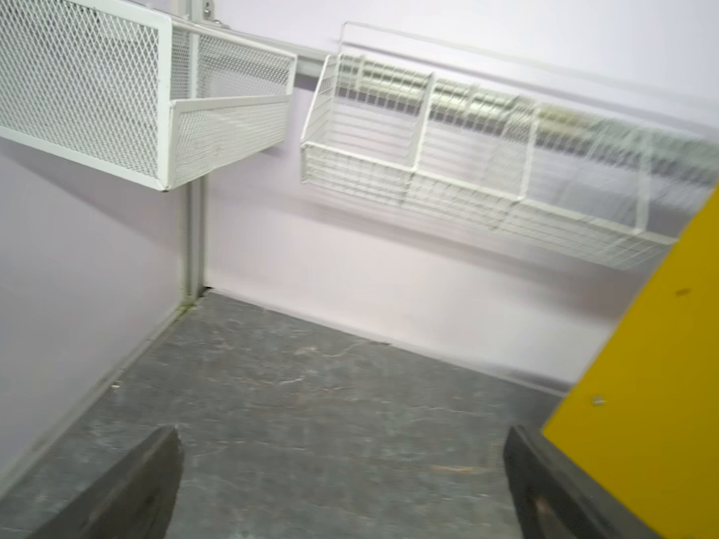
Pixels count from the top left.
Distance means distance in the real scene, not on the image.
measured distance the spot at pixel (358,33) to the spot at pixel (176,5):
22.5 centimetres.
measured distance the spot at pixel (701,416) to the spot at pixel (223,28):
59.0 centimetres.
measured distance the spot at pixel (541,174) to the spot at pixel (456,324):
26.4 centimetres.
the spot at pixel (541,174) depth from viewpoint:
47.4 centimetres.
distance from camera to the spot at pixel (223,28):
39.3 centimetres.
depth reading for the spot at pixel (456,324):
60.7 centimetres.
